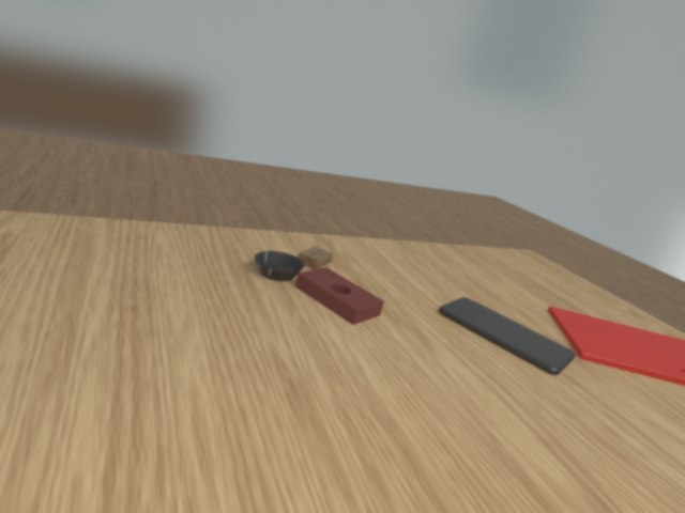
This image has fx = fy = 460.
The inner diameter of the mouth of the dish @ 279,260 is 5.6 cm.
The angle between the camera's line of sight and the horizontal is 20°.
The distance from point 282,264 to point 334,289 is 8.8 cm.
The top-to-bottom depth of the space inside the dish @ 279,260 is 1.3 cm.
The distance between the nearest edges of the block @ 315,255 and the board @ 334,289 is 2.8 cm.
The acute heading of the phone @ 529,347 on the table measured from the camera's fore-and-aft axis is 52°.
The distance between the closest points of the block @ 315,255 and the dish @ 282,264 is 2.0 cm.
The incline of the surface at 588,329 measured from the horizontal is 0°.
